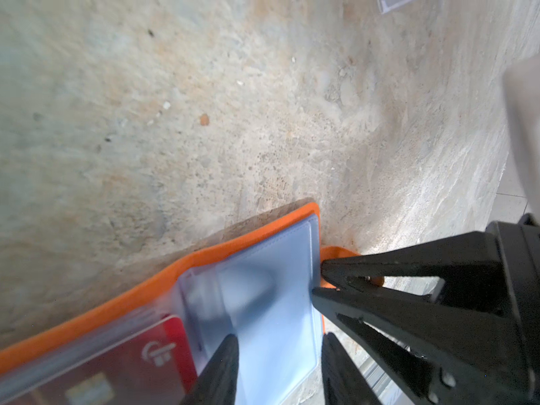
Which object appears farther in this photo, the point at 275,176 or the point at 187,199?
the point at 275,176

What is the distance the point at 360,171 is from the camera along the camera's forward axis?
5.75 inches

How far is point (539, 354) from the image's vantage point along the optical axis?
0.200 ft

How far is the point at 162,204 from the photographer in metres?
0.08

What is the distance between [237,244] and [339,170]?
0.07 meters

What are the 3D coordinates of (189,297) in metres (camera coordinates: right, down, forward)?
(-0.030, 0.034, 0.085)

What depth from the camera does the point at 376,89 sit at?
0.451ft

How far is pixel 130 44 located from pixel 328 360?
0.11 m

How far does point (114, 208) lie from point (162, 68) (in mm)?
42

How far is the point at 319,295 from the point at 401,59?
0.484 feet

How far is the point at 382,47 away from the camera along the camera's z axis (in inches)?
5.22

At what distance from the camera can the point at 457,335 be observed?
73mm

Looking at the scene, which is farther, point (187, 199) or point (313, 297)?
point (313, 297)

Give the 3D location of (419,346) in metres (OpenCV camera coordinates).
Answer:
(0.056, 0.050, 0.079)

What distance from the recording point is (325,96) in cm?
11.4

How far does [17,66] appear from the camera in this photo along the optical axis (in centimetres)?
5.6

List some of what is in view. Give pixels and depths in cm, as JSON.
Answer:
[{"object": "red card", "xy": [135, 358], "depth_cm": 6.8}]
